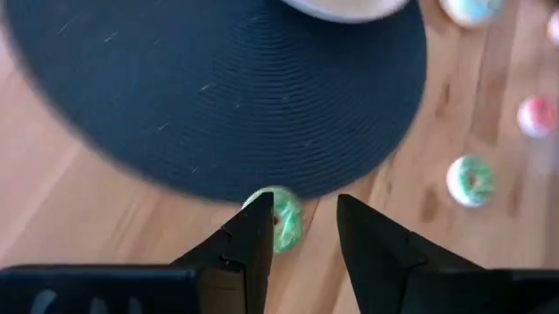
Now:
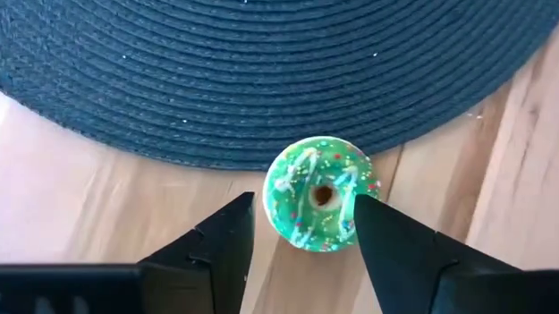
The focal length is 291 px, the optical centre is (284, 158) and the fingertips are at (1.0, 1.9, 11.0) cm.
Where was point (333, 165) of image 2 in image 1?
[281, 203]
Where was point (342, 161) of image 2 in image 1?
[285, 202]
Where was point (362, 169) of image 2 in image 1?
[296, 208]
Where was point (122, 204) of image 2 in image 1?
[145, 220]
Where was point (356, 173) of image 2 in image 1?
[293, 210]
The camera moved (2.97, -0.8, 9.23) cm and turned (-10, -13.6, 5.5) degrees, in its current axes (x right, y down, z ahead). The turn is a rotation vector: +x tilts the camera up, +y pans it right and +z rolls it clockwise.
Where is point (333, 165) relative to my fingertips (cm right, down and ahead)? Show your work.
In image 1: (281, 203)
Lens distortion: small
Corrected for the turn = (281, 203) rotated by (10, 13.6, -5.5) degrees = (353, 149)
Disparity in x = 353 - 333 = 20 px
Pixels from centre = 353 - 284 = 69 px
Depth = (focal length * move right - pixels from centre * move ahead) / disparity = (291 * 2.97 - 69 * 9.23) / 20 = (864.27 - 636.87) / 20 = 227.4 / 20 = 11.4 cm
Right of the camera = (x - centre x) * depth / focal length = (333 - 284) * 11.4 / 291 = 1.9 cm
Down from the camera = (y - centre y) * depth / focal length = (165 - 158) * 11.4 / 291 = 0.3 cm
Offset = (right, down, depth) - fingertips = (1.9, 0.3, 11.4) - (1.0, 1.9, 11.0) = (0.9, -1.6, 0.4) cm
Between the fingers? maybe
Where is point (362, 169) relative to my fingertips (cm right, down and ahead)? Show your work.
In image 1: (296, 208)
Lens distortion: small
Corrected for the turn = (296, 208) rotated by (10, 13.6, -5.5) degrees = (369, 153)
Disparity in y = 153 - 169 = -16 px
Pixels from centre = 153 - 158 = -5 px
Depth = (focal length * move down - pixels from centre * move ahead) / disparity = (291 * (-0.8) - (-5) * 9.23) / (-16) = (-232.8 - (-46.15)) / (-16) = -186.65 / (-16) = 11.7 cm
Right of the camera = (x - centre x) * depth / focal length = (362 - 284) * 11.7 / 291 = 3.1 cm
Down from the camera = (y - centre y) * depth / focal length = (169 - 158) * 11.7 / 291 = 0.4 cm
Offset = (right, down, depth) - fingertips = (3.1, 0.4, 11.7) - (1.0, 1.9, 11.0) = (2.1, -1.5, 0.7) cm
Between the fingers? maybe
